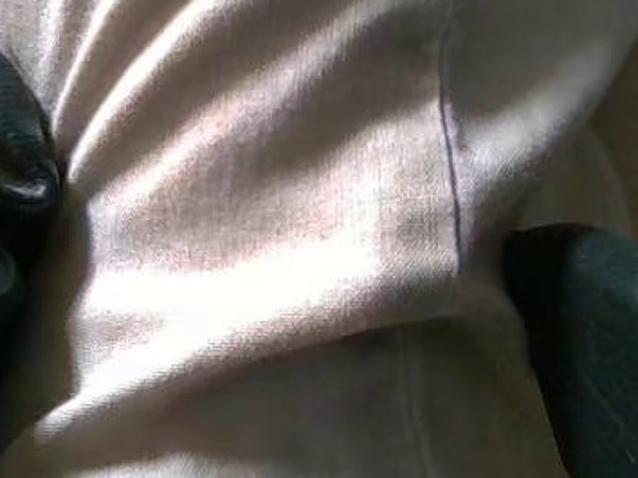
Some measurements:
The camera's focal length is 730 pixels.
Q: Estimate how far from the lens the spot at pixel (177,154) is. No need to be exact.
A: 8 cm
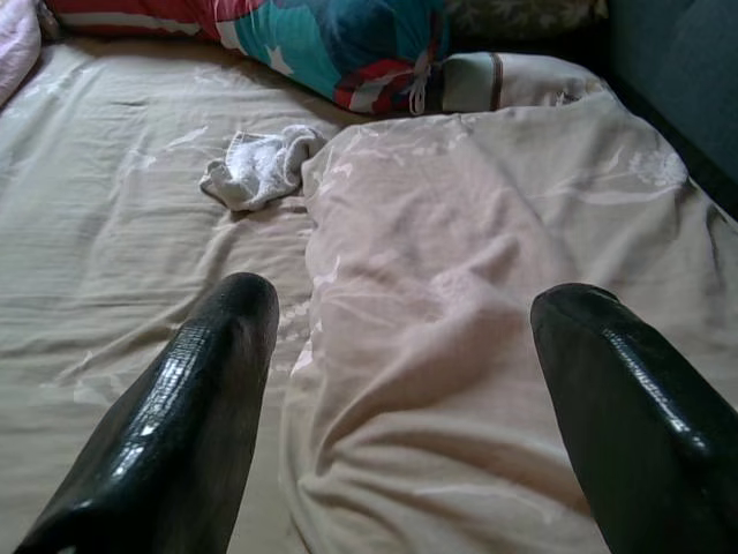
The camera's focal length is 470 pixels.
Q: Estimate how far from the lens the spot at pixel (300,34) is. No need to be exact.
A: 65 cm
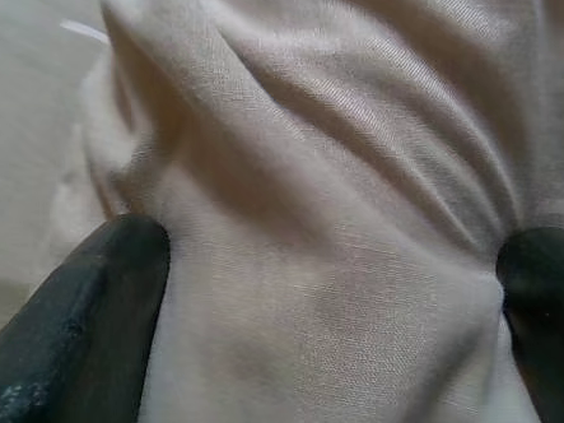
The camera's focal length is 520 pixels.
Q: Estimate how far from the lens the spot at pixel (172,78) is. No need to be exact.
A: 9 cm
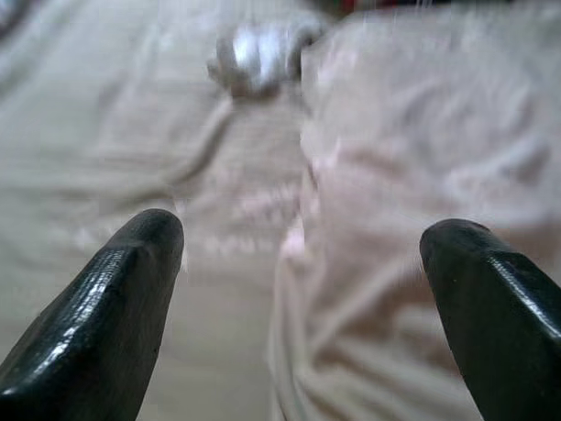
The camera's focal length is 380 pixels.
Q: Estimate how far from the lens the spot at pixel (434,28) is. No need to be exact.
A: 39 cm
